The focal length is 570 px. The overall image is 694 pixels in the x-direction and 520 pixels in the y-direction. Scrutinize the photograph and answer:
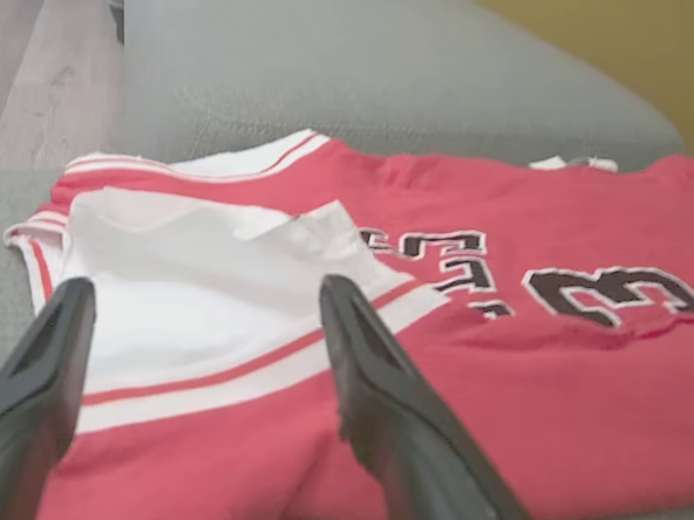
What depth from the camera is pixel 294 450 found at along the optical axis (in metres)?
0.143

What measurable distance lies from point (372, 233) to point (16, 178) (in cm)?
18.5

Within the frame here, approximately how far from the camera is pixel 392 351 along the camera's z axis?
9.0 cm

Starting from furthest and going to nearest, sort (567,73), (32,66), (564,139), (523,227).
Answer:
(32,66) > (567,73) > (564,139) > (523,227)

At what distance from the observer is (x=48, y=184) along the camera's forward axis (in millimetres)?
272

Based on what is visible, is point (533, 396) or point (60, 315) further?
point (533, 396)

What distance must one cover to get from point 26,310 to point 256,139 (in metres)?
0.314

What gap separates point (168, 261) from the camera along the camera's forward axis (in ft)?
0.627

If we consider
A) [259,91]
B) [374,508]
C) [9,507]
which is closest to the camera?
[9,507]

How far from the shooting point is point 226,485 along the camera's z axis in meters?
0.133

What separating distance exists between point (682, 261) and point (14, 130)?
1097mm

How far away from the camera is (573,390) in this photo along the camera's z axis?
0.196 meters

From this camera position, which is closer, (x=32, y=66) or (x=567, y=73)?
(x=567, y=73)

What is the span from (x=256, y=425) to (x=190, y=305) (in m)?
0.051

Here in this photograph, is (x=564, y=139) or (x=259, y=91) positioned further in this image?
(x=564, y=139)

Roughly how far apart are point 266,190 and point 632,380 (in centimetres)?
17.1

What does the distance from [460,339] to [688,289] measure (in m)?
0.136

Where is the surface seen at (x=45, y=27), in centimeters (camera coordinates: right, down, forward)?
(-87.4, -69.3, 151.8)

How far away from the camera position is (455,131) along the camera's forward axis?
0.544 m

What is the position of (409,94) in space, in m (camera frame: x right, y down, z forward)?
(0.055, -0.153, 0.550)

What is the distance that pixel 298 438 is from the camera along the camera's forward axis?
147 millimetres

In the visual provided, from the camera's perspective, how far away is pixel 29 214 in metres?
0.238

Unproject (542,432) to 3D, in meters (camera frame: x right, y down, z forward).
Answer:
(0.054, 0.050, 0.182)
